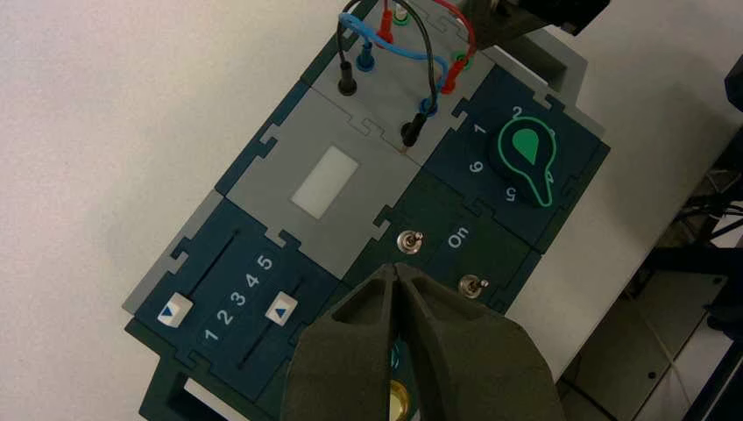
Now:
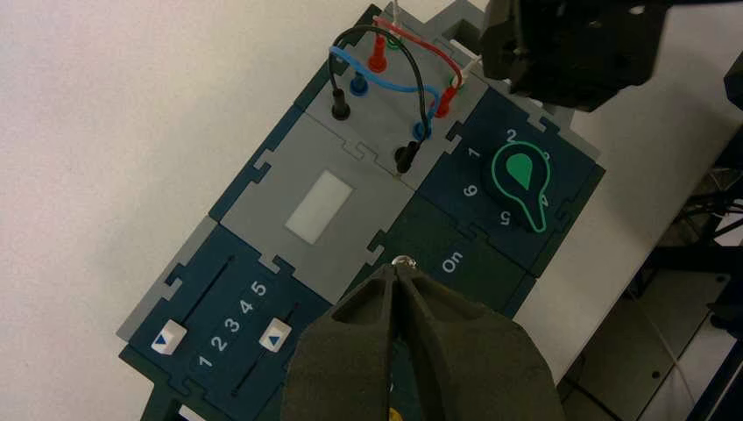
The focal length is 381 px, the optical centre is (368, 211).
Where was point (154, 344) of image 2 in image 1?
[160, 315]
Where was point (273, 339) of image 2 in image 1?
[280, 312]
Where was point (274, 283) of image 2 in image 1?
[280, 257]
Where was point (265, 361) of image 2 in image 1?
[271, 334]
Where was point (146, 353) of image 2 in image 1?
[152, 325]
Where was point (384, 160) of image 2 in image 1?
[390, 136]
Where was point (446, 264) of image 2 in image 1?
[452, 239]
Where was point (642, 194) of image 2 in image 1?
[645, 176]
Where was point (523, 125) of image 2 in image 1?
[529, 103]
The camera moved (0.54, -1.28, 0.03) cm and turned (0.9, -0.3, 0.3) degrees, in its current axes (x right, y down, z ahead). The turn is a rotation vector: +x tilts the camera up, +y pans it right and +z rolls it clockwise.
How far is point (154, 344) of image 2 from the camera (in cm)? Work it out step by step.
Same point in image 1: (160, 315)
Lens distortion: small
Without the rotation = (160, 315) rotated by (-0.9, 0.3, -0.3) degrees = (162, 322)
Parallax in y = 322 - 344 = -22 px
Pixels from centre = 322 - 211 = 111 px
Depth = (focal length × move down - pixels from centre × move ahead) / parallax = (381 × (-1.28) - 111 × 0.03) / (-22) = (-487.68 - 3.33) / (-22) = -491.01 / (-22) = 22.3 cm
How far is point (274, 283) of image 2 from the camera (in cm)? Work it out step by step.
Same point in image 1: (280, 257)
Lens distortion: small
Without the rotation = (280, 257) rotated by (-0.9, 0.3, -0.3) degrees = (282, 263)
Parallax in y = 263 - 283 = -20 px
Pixels from centre = 263 - 211 = 52 px
Depth = (focal length × move down - pixels from centre × move ahead) / parallax = (381 × (-1.28) - 52 × 0.03) / (-20) = (-487.68 - 1.56) / (-20) = -489.24 / (-20) = 24.5 cm
